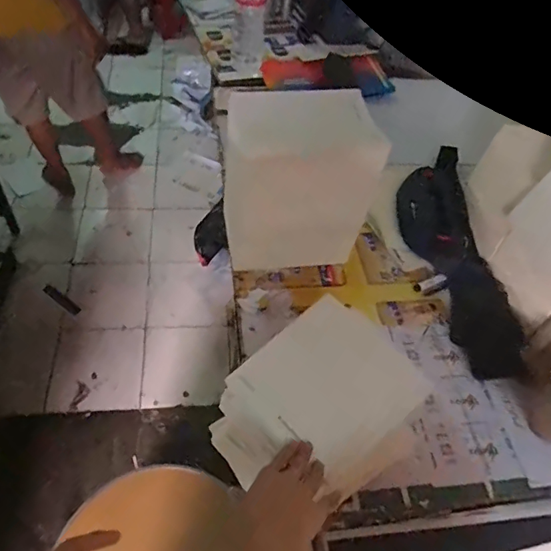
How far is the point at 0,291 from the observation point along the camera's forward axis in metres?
1.75

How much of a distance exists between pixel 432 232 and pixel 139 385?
3.769ft

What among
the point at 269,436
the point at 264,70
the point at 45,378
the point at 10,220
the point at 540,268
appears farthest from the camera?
the point at 10,220

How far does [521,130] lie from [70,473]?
155.8 cm

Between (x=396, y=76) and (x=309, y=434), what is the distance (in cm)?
114.7

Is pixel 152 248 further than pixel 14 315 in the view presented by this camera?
Yes

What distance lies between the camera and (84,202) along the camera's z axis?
2.25 meters

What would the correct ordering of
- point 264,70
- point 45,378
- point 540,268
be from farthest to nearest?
point 45,378
point 264,70
point 540,268

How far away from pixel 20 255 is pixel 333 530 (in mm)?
1765

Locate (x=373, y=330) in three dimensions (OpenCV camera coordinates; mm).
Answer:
(165, 92, 809)

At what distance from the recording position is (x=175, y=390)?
1662 mm

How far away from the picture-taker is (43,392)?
158.8 cm

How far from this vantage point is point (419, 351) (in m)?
0.83

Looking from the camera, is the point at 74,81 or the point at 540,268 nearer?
the point at 540,268

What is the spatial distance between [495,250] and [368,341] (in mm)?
327

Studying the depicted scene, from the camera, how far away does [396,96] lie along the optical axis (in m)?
1.38

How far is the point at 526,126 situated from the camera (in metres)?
0.88

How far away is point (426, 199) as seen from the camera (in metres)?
1.02

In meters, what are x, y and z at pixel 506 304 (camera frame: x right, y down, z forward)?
(0.425, 0.052, 0.890)

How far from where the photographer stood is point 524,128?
2.904ft

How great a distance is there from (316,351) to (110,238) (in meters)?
1.65

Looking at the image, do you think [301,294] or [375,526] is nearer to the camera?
[375,526]

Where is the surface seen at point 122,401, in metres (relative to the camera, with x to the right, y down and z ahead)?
(-0.532, 0.435, 1.616)
